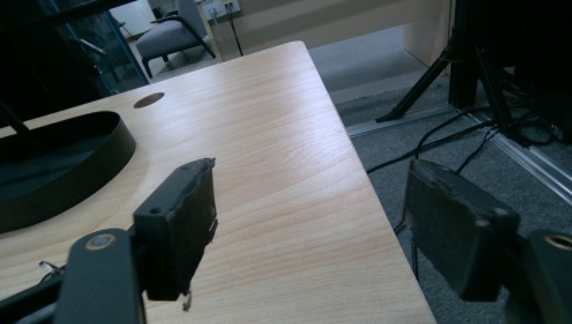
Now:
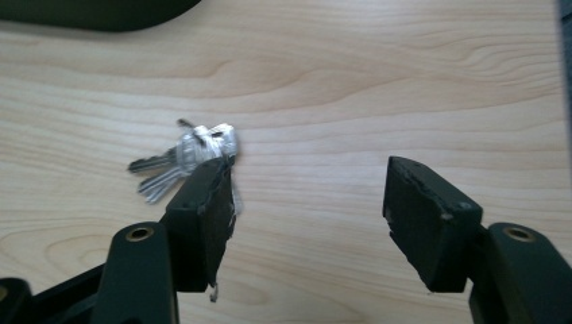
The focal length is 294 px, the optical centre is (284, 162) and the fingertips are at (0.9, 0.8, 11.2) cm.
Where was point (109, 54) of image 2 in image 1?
[18, 242]
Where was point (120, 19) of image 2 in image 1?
[31, 215]
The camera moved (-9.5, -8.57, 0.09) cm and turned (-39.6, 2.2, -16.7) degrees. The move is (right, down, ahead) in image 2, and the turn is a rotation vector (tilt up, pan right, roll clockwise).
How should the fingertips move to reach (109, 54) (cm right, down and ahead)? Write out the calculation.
In image 1: (18, 242)
Lens distortion: small
Corrected for the turn = (18, 242) rotated by (39.6, -2.2, 16.7) degrees = (-31, -75)
Disparity in x = -31 − 109 = -140 px
Pixels from centre = -31 − 284 = -315 px
Depth = (focal length × move right − pixels from centre × move ahead) ÷ disparity = (294 × (-9.5) − (-315) × 0.09) ÷ (-140) = (-2793 − (-28.35)) ÷ (-140) = -2764.65 ÷ (-140) = 19.7 cm
Right of the camera = (x − centre x) × depth ÷ focal length = (109 − 284) × 19.7 ÷ 294 = -11.7 cm
Down from the camera = (y − centre y) × depth ÷ focal length = (54 − 162) × 19.7 ÷ 294 = -7.2 cm
From the fingertips = (right, down, depth) − fingertips = (-11.7, -7.2, 19.7) − (0.9, 0.8, 11.2) = (-12.6, -8.0, 8.5) cm
If I closed now, would that point be between the fingertips? no
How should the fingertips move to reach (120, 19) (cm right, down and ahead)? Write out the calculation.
In image 1: (31, 215)
Lens distortion: small
Corrected for the turn = (31, 215) rotated by (39.6, -2.2, 16.7) degrees = (-26, -112)
Disparity in x = -26 − 120 = -146 px
Pixels from centre = -26 − 284 = -310 px
Depth = (focal length × move right − pixels from centre × move ahead) ÷ disparity = (294 × (-9.5) − (-310) × 0.09) ÷ (-146) = (-2793 − (-27.9)) ÷ (-146) = -2765.1 ÷ (-146) = 18.9 cm
Right of the camera ≈ -10.7 cm
Down from the camera ≈ -9.3 cm
From the fingertips = (right, down, depth) − fingertips = (-10.7, -9.3, 18.9) − (0.9, 0.8, 11.2) = (-11.6, -10.1, 7.7) cm
If I closed now, would that point be between the fingertips? no
